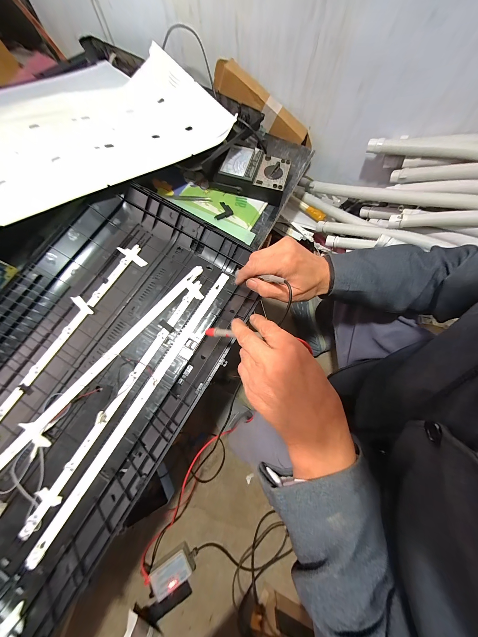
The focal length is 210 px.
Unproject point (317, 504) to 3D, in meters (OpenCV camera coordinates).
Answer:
(0.069, 0.164, 0.186)

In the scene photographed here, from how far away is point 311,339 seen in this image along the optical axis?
0.644 m

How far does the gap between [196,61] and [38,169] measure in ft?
1.731

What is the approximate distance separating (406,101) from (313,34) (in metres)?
0.272

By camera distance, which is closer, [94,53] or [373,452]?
[373,452]

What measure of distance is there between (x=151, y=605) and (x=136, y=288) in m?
0.776

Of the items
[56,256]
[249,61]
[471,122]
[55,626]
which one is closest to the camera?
[55,626]

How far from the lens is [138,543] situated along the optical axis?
56.0 cm

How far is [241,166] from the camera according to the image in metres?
0.516

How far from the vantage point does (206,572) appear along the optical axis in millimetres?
550

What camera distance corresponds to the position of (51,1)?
61.4 cm

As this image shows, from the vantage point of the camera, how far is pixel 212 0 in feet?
1.604

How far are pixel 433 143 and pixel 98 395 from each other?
3.065ft

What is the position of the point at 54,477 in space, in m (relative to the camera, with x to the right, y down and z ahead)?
(-0.305, 0.263, 0.350)

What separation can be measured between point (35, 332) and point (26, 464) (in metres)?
0.226

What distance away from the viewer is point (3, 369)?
0.390 metres

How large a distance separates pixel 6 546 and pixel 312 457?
0.503 m

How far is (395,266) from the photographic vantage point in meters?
0.312

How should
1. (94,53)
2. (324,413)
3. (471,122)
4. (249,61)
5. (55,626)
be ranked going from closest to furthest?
(324,413) < (55,626) < (471,122) < (249,61) < (94,53)

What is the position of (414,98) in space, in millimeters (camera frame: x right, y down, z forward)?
(421, -529, 510)

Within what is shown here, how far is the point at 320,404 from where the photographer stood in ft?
0.627

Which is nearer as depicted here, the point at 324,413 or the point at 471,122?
the point at 324,413

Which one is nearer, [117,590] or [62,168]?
[62,168]
